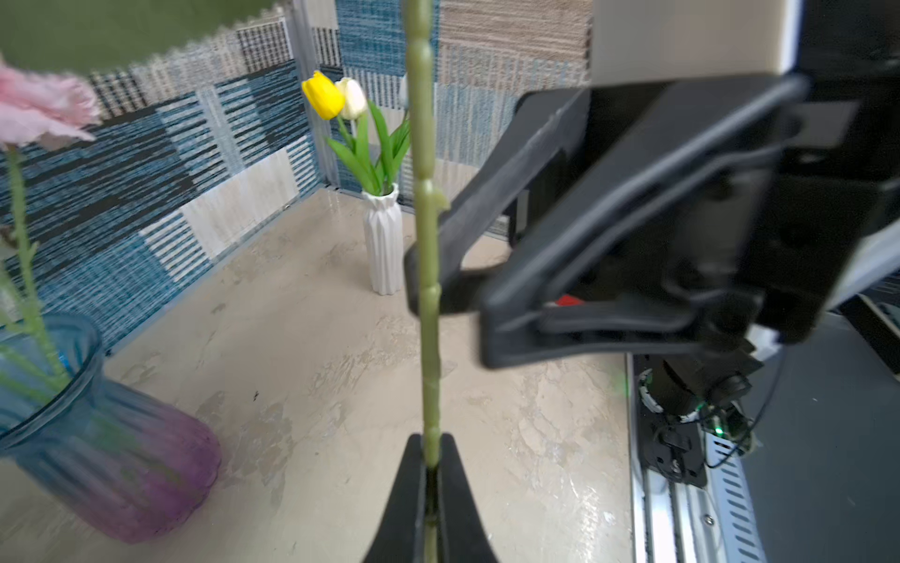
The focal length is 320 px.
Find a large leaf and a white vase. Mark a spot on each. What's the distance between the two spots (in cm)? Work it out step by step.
Large leaf: pixel (342, 151), depth ~ 38.3 cm
White vase: pixel (382, 221), depth ~ 45.2 cm
Gap in the image plane ~ 7.8 cm
Depth gap = 45.2 - 38.3 = 6.9 cm
Total distance = sqrt(gap in the image plane**2 + depth gap**2) = sqrt(7.8**2 + 6.9**2) = 10.4 cm
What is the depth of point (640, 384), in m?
0.45
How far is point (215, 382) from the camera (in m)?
0.44
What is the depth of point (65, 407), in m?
0.20
